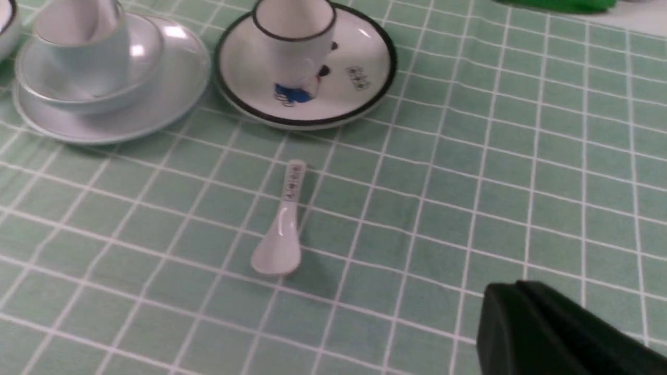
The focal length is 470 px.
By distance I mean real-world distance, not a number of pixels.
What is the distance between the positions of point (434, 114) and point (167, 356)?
0.33m

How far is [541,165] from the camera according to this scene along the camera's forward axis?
455mm

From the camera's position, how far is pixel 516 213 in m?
0.42

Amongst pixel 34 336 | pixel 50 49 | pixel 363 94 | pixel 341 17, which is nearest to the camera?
pixel 34 336

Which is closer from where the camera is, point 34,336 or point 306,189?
point 34,336

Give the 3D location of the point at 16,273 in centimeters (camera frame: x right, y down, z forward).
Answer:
(-25.3, 6.0, 36.8)

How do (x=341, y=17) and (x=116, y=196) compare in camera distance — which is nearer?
(x=116, y=196)

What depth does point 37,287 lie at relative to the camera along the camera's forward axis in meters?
0.36

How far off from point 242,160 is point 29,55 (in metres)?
0.24

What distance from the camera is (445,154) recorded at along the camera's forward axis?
1.499ft

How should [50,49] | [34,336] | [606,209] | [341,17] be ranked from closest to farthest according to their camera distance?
1. [34,336]
2. [50,49]
3. [606,209]
4. [341,17]

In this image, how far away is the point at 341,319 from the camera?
1.181 feet

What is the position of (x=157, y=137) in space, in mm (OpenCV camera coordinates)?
(-176, -56, 451)

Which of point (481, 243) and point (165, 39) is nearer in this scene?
point (481, 243)

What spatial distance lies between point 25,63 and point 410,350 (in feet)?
1.47

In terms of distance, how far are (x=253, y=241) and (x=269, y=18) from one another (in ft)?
0.68

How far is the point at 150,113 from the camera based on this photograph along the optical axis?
44.9 cm

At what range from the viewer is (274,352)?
13.51 inches

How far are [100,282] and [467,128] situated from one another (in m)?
0.36

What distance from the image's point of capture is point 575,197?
436 mm

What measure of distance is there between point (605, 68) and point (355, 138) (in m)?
0.31

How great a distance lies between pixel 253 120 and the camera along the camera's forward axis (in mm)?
469

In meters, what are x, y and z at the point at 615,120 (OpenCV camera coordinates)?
(0.283, -0.079, 0.493)
